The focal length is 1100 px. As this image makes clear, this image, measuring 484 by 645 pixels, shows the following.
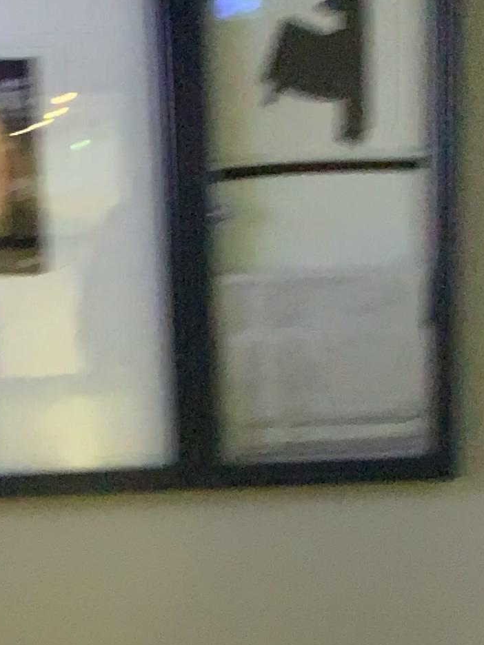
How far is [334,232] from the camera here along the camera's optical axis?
2203mm

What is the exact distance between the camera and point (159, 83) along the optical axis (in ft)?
7.08

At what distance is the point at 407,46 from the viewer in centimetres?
216

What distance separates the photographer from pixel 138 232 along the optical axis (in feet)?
7.25

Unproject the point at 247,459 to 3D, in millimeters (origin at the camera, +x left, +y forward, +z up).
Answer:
(-11, 2256, -284)

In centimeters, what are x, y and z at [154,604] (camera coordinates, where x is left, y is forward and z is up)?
(19, 232, -60)

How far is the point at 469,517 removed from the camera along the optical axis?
2304 millimetres

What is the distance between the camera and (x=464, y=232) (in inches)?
87.2

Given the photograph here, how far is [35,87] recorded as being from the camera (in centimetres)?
216

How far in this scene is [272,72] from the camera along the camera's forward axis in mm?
2158

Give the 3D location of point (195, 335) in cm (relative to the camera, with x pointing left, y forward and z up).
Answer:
(9, 218, -3)

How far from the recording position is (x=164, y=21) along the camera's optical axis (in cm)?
213
